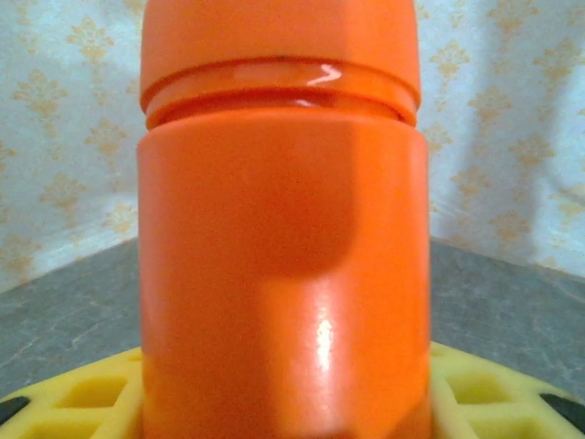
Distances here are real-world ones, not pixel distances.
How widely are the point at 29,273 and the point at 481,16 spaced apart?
2.357 ft

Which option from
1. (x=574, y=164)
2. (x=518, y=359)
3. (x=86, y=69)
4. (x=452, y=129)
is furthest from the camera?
(x=452, y=129)

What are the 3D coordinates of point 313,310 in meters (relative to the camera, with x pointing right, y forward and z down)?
(0.004, 0.050, 0.013)

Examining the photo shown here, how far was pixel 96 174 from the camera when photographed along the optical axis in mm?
506

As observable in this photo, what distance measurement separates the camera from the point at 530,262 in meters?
0.582

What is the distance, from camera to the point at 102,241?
1.763ft

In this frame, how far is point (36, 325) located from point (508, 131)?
0.675m

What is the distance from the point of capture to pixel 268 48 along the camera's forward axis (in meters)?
0.049

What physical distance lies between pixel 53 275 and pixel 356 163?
532mm

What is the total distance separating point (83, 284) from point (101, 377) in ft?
1.473

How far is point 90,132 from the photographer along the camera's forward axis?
0.485 m

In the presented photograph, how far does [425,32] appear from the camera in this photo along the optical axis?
1.849 ft

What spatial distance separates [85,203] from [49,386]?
0.505 m

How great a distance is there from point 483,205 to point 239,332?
2.098 feet

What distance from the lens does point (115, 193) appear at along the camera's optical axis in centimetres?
53.8

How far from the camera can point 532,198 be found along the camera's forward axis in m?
0.553

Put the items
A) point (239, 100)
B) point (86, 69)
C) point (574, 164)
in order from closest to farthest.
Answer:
point (239, 100)
point (86, 69)
point (574, 164)

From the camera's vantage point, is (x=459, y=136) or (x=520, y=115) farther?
(x=459, y=136)

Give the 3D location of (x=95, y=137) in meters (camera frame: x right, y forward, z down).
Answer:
(-0.266, 0.493, -0.114)

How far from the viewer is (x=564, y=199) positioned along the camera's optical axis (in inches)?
20.91

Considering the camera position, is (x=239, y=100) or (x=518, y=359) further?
(x=518, y=359)

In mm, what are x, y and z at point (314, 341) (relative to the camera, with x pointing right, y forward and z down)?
(4, 50, 17)

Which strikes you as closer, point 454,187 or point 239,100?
point 239,100
